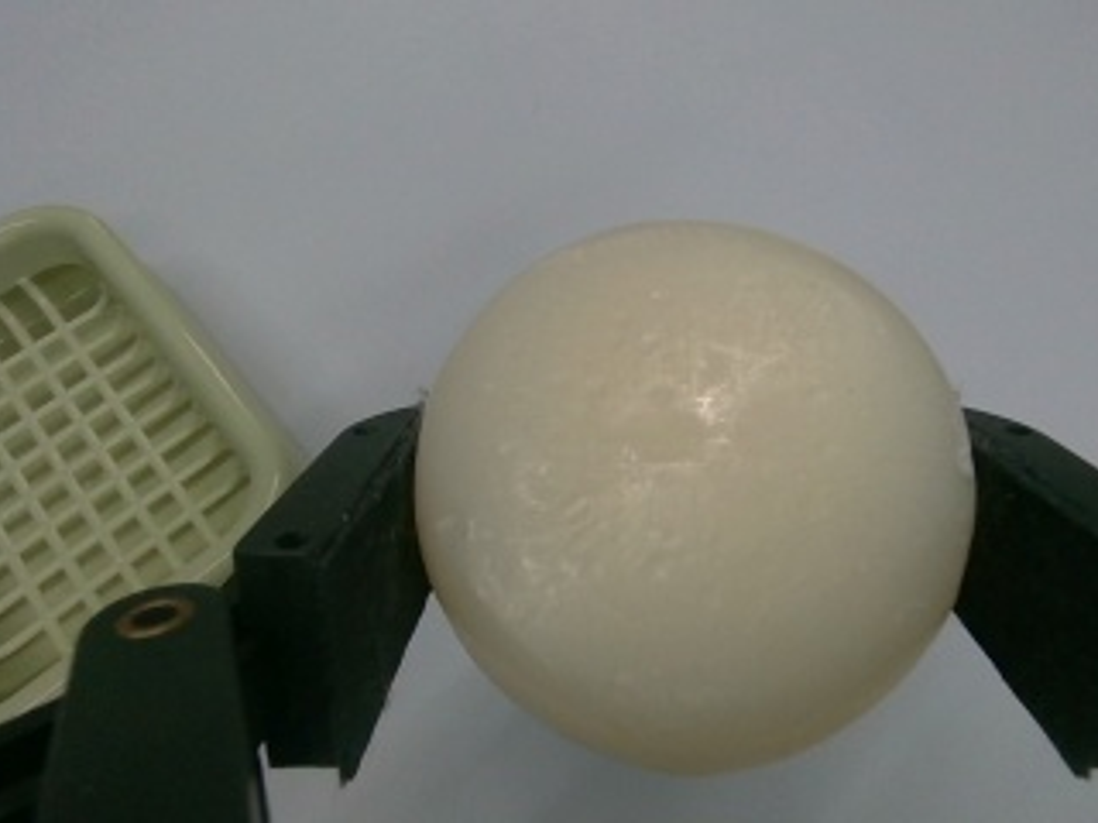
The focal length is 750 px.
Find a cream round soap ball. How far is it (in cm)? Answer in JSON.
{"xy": [694, 492], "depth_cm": 7.1}
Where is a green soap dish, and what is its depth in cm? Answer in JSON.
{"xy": [87, 457], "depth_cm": 17.3}
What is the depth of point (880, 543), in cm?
7.1
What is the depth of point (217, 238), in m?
0.223
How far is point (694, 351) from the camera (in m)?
0.076
